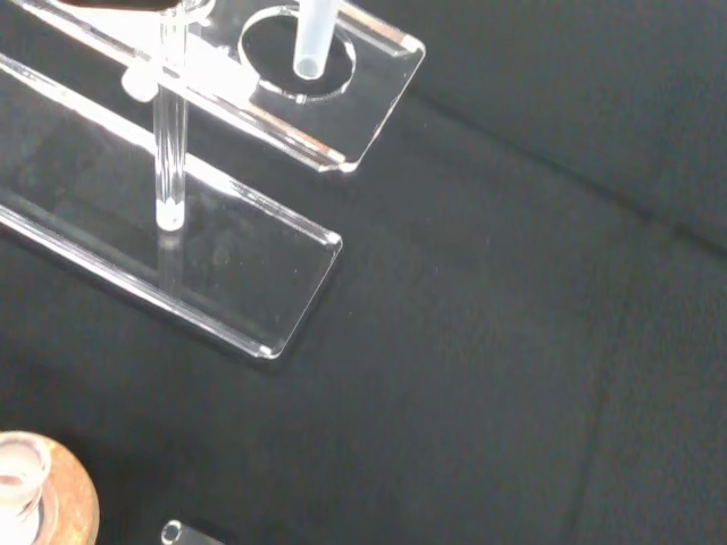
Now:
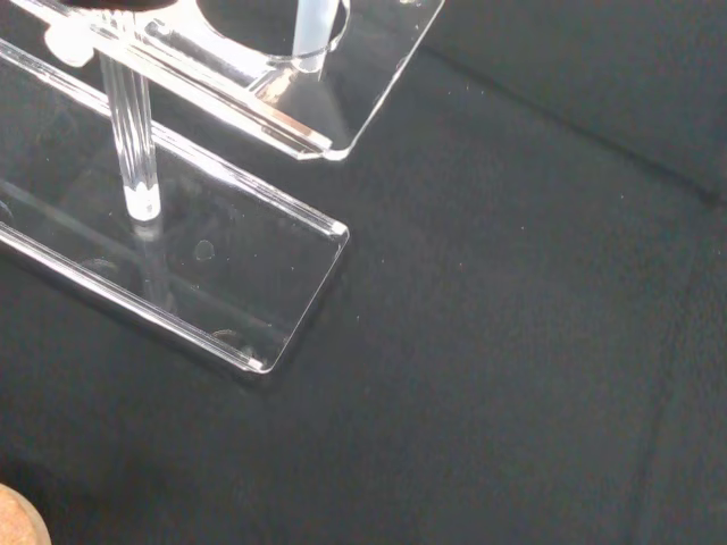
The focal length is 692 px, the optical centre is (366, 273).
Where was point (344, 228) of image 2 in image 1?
[338, 238]
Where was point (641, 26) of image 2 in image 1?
[588, 71]
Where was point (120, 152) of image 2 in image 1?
[158, 173]
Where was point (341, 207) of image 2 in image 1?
[335, 220]
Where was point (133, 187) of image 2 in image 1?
[164, 202]
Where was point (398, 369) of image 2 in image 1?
[384, 357]
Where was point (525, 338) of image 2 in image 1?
[491, 332]
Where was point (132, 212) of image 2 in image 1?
[160, 224]
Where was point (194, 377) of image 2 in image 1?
[213, 362]
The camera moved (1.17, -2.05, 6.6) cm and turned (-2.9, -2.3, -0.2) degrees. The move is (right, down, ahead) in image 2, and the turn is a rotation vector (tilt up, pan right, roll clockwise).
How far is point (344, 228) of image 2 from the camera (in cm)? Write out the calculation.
Match in image 1: (338, 238)
Lens distortion: small
With the camera's turn undone = (338, 238) rotated by (2.9, 2.3, 0.2) degrees = (366, 203)
Disparity in y = 203 - 228 = -25 px
Pixels from centre = 203 - 273 = -70 px
Depth = (focal length * move down - pixels from centre * move ahead) / disparity = (692 * (-2.05) - (-70) * 6.6) / (-25) = (-1418.6 - (-462)) / (-25) = -956.6 / (-25) = 38.3 cm
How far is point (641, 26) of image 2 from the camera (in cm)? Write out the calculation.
Match in image 1: (588, 71)
Lens distortion: small
With the camera's turn undone = (588, 71) rotated by (2.9, 2.3, 0.2) degrees = (624, 30)
Disparity in x = 624 - 641 = -17 px
Pixels from centre = 624 - 366 = 258 px
Depth = (focal length * move right - pixels from centre * move ahead) / disparity = (692 * 1.17 - 258 * 6.6) / (-17) = (809.64 - 1702.8) / (-17) = -893.16 / (-17) = 52.5 cm
